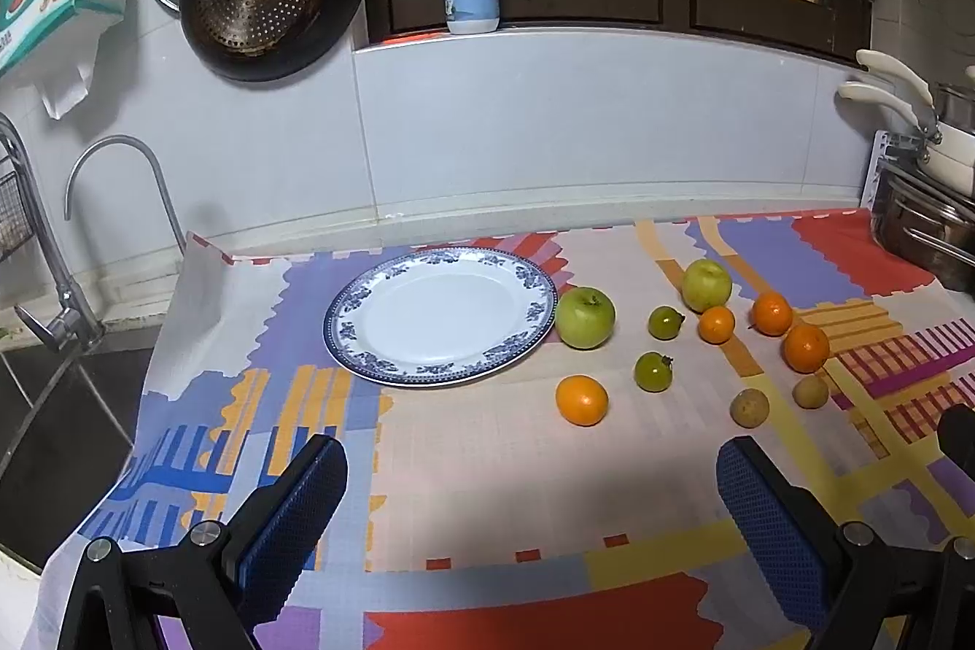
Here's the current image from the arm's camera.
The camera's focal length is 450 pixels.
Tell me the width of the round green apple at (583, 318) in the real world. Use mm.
Approximately 47 mm.

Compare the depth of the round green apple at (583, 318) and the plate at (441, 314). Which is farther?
The plate is farther.

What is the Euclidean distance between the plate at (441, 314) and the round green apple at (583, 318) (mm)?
My estimate is 141 mm.

